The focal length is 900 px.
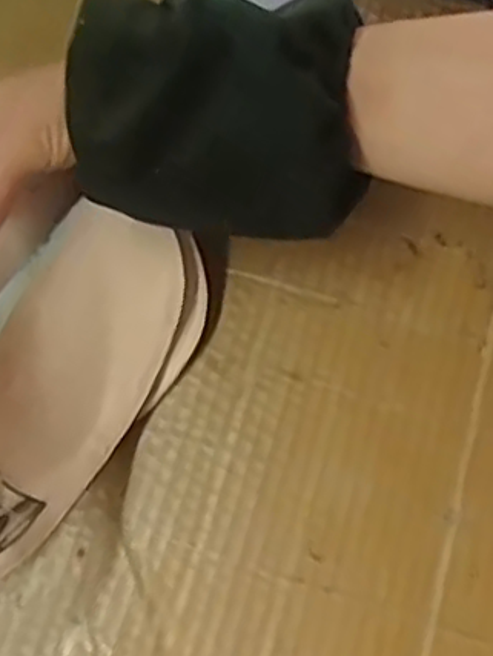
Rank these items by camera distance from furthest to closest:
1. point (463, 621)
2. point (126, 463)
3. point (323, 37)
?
point (126, 463) > point (463, 621) > point (323, 37)

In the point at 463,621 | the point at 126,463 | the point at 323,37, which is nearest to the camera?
the point at 323,37

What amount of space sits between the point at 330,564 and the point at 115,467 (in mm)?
103

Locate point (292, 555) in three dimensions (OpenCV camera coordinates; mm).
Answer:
(20, 95, 388)

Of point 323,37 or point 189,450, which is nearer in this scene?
point 323,37

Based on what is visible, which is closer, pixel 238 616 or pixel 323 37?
pixel 323 37

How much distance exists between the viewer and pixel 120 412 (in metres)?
0.402

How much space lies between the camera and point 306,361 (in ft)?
1.364

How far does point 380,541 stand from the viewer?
386 mm

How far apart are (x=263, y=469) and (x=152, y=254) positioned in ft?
0.349

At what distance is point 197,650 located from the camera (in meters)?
0.382

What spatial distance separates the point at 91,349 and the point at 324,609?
0.147 metres

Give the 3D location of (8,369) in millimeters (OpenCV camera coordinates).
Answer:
(-100, 17, 392)

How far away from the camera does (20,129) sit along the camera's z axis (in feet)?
1.199

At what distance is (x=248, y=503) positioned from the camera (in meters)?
0.398

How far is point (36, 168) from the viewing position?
0.361m

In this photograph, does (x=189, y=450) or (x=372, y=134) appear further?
(x=189, y=450)

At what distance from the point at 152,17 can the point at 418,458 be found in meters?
0.217

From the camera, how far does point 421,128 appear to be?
0.345 metres

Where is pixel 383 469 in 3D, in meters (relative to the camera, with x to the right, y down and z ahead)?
(0.060, 0.061, 0.395)

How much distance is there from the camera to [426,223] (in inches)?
16.86

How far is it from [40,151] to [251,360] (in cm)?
13.3
